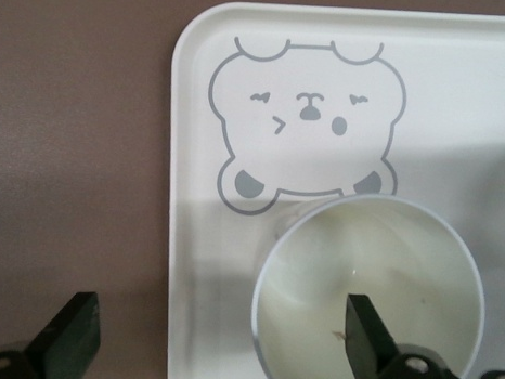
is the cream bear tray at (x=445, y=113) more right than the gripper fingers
yes
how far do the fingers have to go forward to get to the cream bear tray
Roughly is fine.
Along the gripper's pointing direction, the cream bear tray lies ahead of the fingertips by 0.07 m.
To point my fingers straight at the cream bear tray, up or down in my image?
To face the cream bear tray head-on, the arm should shift in its camera frame up.
